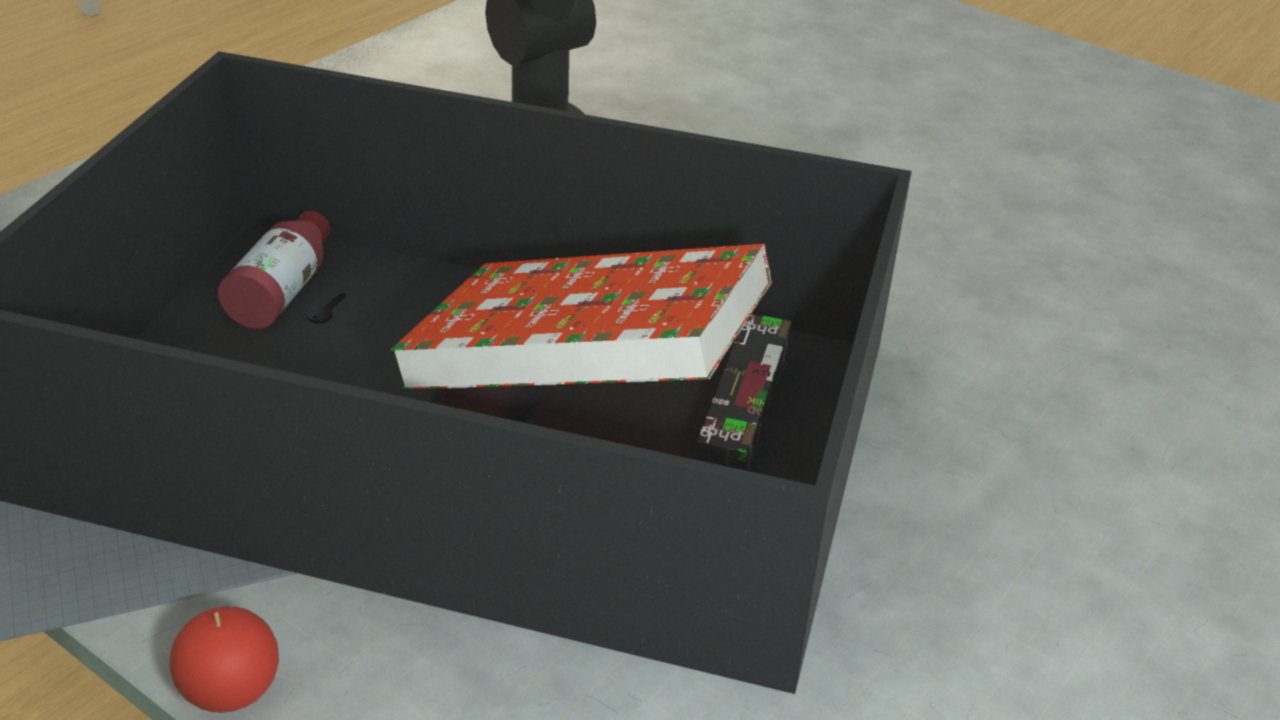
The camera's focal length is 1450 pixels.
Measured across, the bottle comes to 5.1 centimetres.
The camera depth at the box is 110.1 centimetres.
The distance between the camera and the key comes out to 123.2 centimetres.
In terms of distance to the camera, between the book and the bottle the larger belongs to the bottle.
